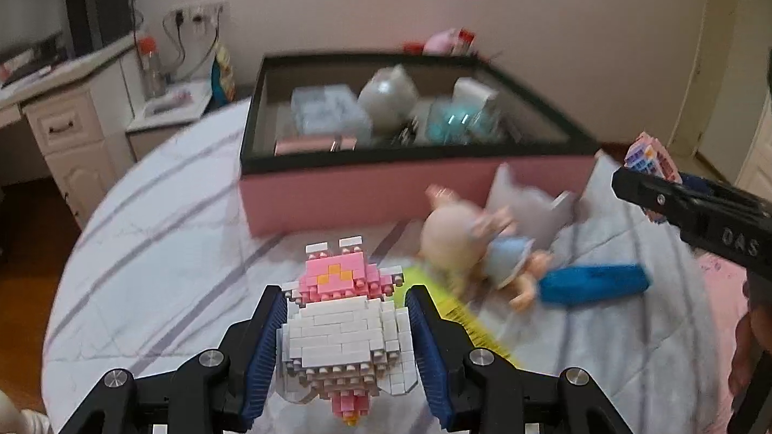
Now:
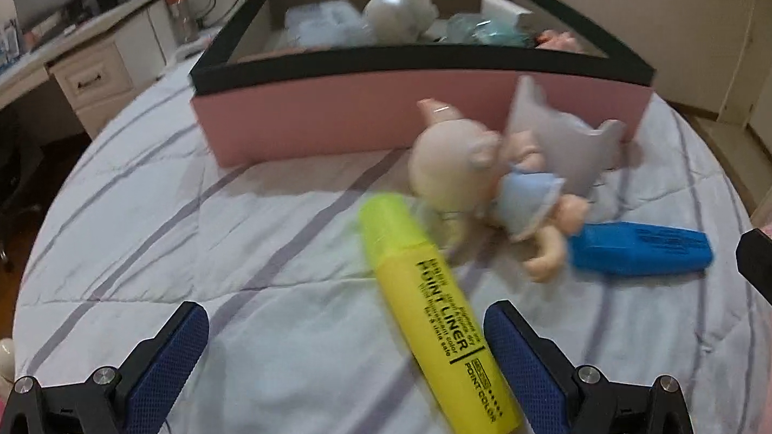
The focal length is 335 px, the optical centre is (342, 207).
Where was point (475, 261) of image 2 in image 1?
[472, 304]
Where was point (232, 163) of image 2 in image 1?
[264, 234]
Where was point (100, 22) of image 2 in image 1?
[77, 67]
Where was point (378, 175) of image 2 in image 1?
[391, 244]
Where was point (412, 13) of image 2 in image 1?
[400, 100]
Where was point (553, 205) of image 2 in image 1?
[526, 260]
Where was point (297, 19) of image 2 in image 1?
[301, 100]
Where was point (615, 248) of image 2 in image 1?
[571, 285]
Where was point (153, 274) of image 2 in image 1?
[214, 331]
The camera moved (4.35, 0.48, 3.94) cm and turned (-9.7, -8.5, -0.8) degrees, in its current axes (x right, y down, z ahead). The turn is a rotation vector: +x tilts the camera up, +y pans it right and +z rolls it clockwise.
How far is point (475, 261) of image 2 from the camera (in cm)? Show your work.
Same point in image 1: (472, 304)
Lens distortion: too large to triangulate
Depth ≈ 12.6 cm
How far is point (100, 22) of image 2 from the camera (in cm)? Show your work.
Same point in image 1: (77, 67)
Lens distortion: too large to triangulate
Depth ≈ 66.1 cm
